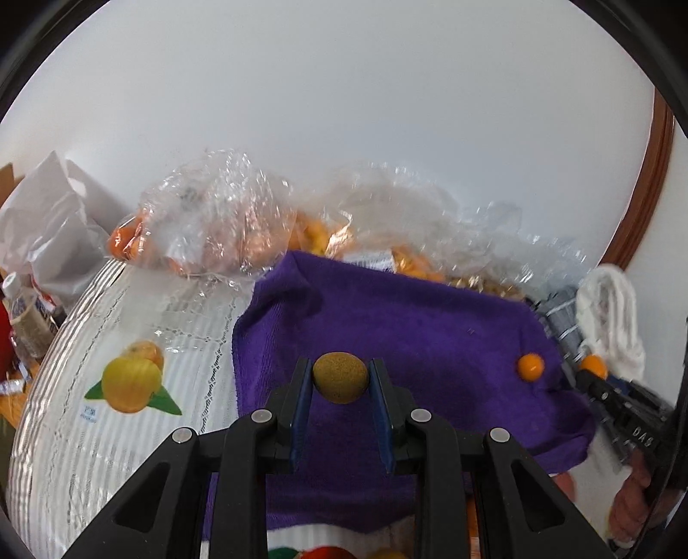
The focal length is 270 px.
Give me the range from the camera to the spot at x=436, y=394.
It's roughly 205 millimetres from the lens.
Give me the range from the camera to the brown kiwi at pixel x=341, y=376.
It's roughly 109 millimetres from the lens.
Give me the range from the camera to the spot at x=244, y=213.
It's roughly 241 millimetres from the lens.
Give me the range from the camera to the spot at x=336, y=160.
It's roughly 301 millimetres from the lens.
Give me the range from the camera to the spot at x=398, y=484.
It's roughly 123 millimetres from the lens.
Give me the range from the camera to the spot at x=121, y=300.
It's roughly 192 millimetres from the lens.
